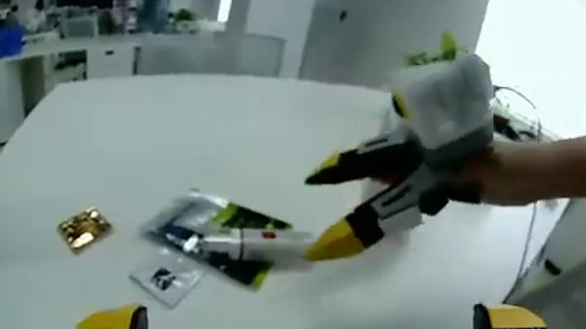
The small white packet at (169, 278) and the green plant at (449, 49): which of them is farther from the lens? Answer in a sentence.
Checking the small white packet at (169, 278) against the green plant at (449, 49), the farther from the camera turns out to be the green plant.

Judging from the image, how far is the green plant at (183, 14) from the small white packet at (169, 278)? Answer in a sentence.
The distance separating the green plant at (183, 14) and the small white packet at (169, 278) is roughly 579.6 centimeters.

